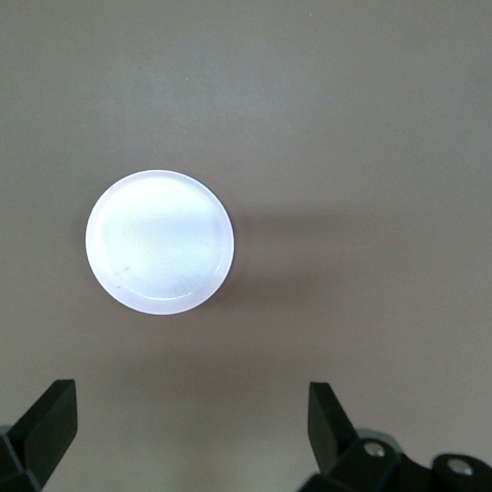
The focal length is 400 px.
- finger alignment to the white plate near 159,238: left: 6.6cm, up: 3.1cm
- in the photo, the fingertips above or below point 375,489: above
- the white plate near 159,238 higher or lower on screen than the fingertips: higher
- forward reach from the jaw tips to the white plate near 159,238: 35.4cm
